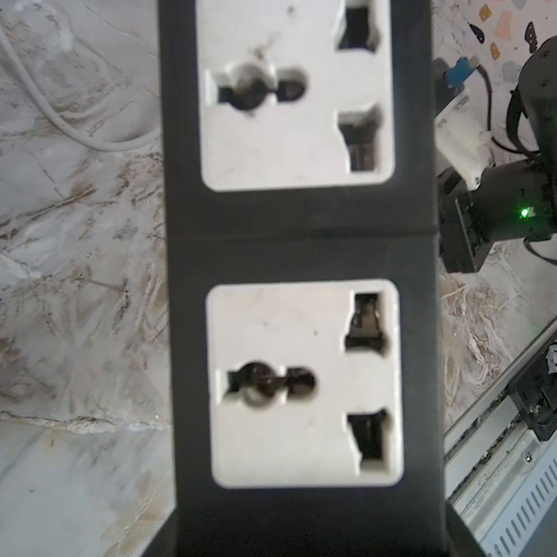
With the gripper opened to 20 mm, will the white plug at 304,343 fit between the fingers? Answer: no
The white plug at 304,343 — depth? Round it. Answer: 0.07 m or so.
